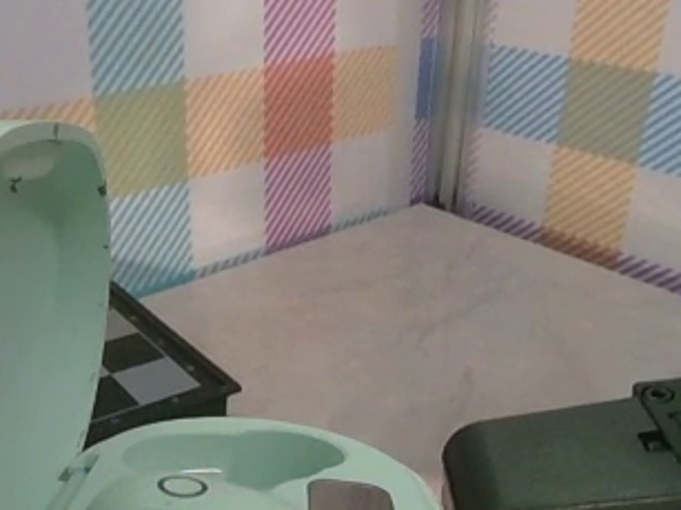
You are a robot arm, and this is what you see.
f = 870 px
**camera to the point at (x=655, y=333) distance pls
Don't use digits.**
twenty-eight inches

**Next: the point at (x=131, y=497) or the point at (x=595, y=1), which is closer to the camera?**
the point at (x=131, y=497)

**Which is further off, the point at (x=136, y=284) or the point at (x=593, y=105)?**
the point at (x=593, y=105)

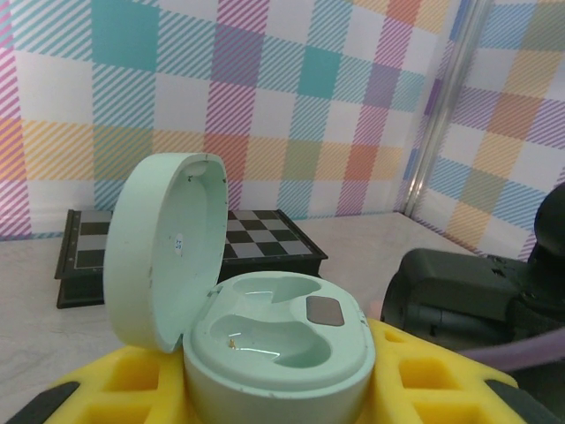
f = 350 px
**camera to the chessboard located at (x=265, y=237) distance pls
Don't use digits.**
twenty-two inches

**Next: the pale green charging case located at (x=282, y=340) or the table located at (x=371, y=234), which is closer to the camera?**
the pale green charging case

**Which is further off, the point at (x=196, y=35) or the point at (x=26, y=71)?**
the point at (x=196, y=35)

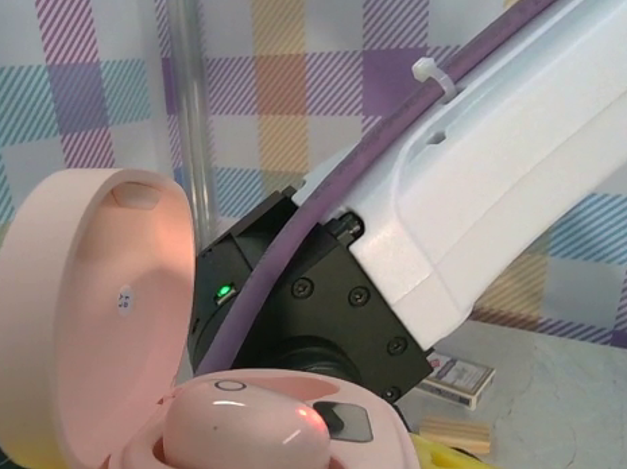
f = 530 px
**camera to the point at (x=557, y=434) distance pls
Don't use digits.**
nineteen inches

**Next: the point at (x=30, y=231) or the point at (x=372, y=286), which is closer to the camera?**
the point at (x=30, y=231)

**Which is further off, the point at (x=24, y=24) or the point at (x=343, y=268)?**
the point at (x=24, y=24)

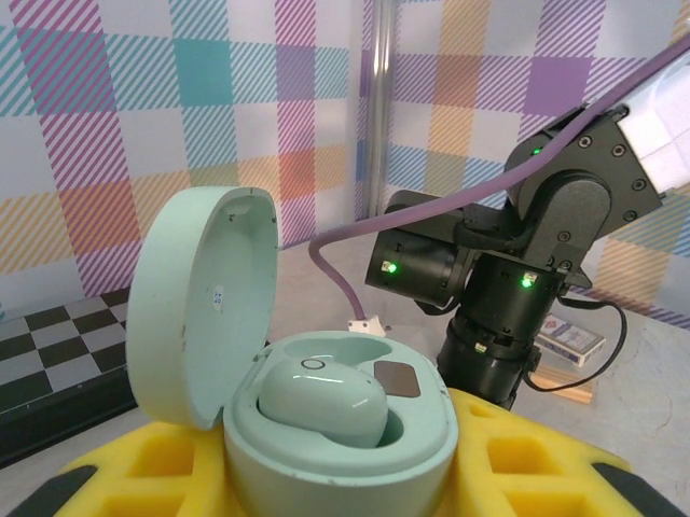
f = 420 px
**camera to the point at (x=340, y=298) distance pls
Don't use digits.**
twenty-five inches

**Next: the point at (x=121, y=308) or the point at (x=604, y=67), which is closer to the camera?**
the point at (x=121, y=308)

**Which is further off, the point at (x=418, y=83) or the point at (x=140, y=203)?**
the point at (x=418, y=83)

